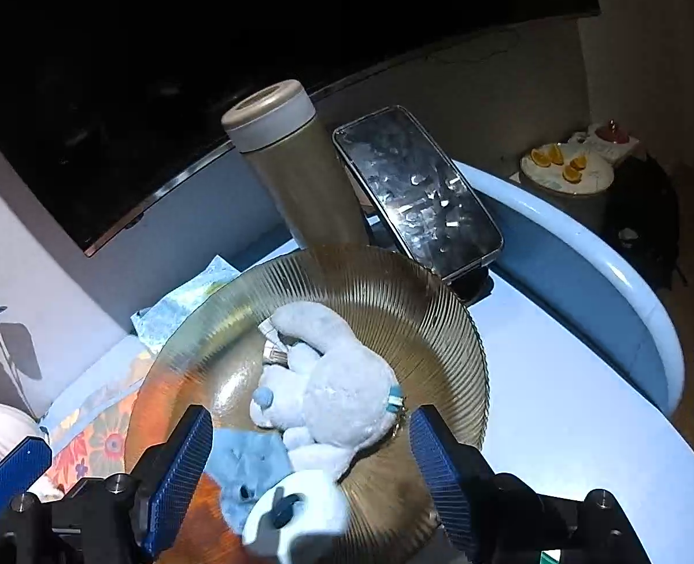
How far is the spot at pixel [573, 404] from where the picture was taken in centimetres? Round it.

21 cm.

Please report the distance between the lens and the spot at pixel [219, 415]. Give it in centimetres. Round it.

30 cm.

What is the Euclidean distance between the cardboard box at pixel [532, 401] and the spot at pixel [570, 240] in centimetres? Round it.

There isn't a cardboard box in this view.

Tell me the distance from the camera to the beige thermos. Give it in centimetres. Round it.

26 cm.

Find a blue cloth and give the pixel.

[246, 464]

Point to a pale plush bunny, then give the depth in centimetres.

[333, 389], 22 cm

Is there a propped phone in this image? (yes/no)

Yes.

